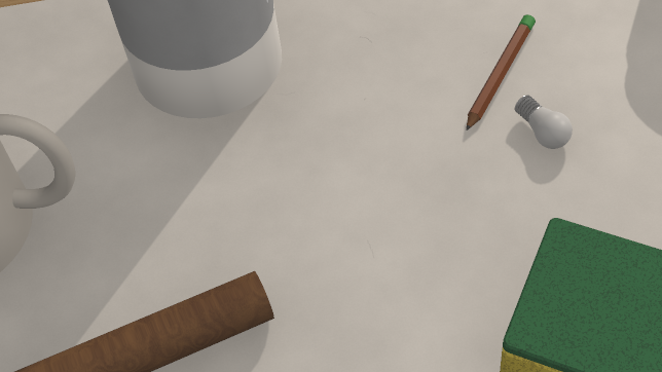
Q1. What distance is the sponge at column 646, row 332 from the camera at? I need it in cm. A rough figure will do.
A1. about 45 centimetres

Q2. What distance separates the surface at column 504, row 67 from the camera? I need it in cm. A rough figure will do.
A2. about 59 centimetres

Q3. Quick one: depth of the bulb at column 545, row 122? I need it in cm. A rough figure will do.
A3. about 55 centimetres

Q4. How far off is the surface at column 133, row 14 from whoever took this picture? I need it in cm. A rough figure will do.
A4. about 53 centimetres

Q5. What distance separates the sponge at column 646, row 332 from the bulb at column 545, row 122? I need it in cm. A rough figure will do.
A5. about 14 centimetres

